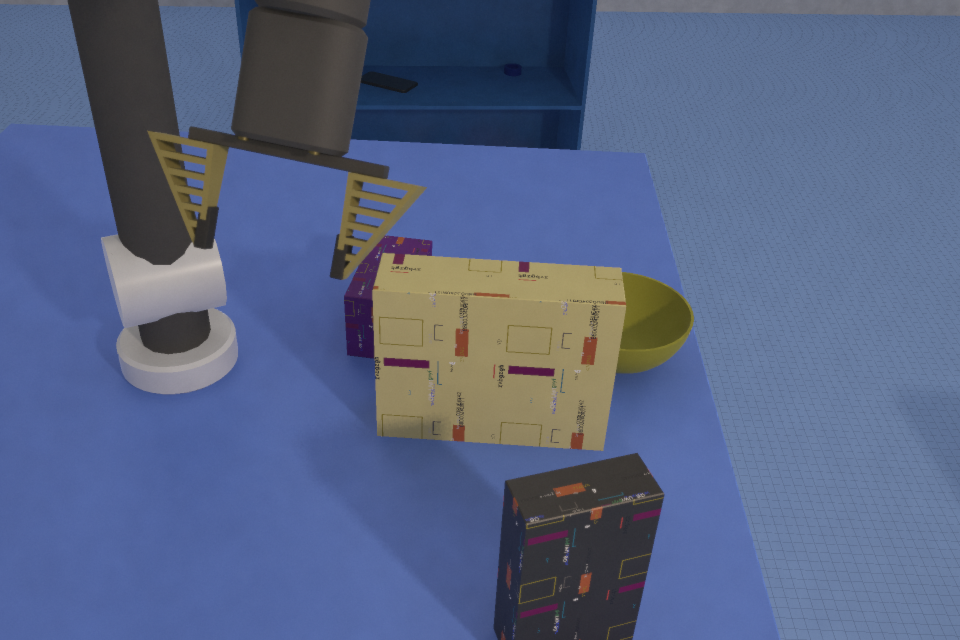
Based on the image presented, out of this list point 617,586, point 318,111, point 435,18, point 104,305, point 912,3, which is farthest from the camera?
point 912,3

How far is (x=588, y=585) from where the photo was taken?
64.9 centimetres

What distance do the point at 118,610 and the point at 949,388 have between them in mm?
1839

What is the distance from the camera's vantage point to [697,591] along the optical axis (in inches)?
29.55

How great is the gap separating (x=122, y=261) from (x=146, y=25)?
21.8 centimetres

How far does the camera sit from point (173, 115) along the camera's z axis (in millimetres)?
808

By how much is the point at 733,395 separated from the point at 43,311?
139.8 cm

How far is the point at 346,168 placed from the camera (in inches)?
16.63

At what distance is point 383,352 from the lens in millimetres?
824

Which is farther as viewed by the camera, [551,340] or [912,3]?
[912,3]

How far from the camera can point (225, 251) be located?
1142 mm

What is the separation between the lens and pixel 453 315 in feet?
2.614

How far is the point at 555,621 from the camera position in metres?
0.661

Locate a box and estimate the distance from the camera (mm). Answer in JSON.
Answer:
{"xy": [576, 551], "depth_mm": 622}

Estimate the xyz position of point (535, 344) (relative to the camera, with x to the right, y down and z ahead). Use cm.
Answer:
(4.8, 2.1, 81.0)

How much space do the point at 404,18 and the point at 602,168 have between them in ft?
4.382

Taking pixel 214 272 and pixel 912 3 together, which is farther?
pixel 912 3

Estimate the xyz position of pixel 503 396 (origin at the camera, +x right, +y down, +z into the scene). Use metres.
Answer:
(0.021, 0.070, 0.846)
